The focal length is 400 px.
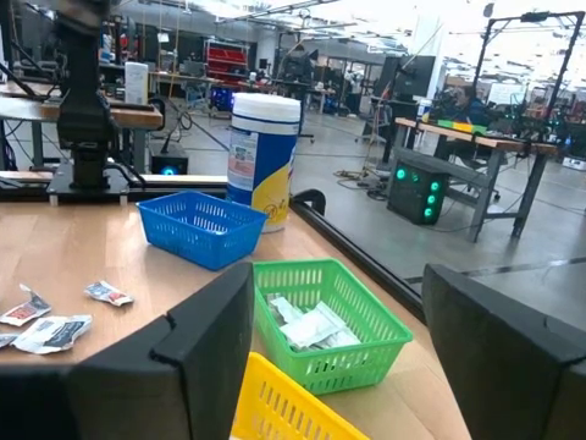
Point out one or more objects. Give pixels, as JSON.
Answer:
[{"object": "blue bin", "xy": [200, 223]}]

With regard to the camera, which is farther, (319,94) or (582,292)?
(319,94)

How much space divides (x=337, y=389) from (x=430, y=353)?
13.3 cm

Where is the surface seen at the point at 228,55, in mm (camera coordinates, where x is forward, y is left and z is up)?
(3958, 639, 1638)

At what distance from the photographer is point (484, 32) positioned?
3728 millimetres

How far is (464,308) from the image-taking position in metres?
0.081

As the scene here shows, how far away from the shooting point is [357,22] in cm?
410.6

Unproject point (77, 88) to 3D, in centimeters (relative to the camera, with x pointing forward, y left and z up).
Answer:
(60.7, 33.0, 20.1)

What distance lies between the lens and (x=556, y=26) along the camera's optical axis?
3417 millimetres

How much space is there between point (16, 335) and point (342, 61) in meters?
4.372

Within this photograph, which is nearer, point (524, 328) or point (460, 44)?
point (524, 328)

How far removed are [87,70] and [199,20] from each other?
11.826ft

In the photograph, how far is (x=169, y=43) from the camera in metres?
3.655

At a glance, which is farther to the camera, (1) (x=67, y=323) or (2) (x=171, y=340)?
(1) (x=67, y=323)

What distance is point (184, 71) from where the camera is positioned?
12.532 feet

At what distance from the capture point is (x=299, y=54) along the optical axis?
13.596 feet

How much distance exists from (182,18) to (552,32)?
10.924ft

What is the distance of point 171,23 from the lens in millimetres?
3625
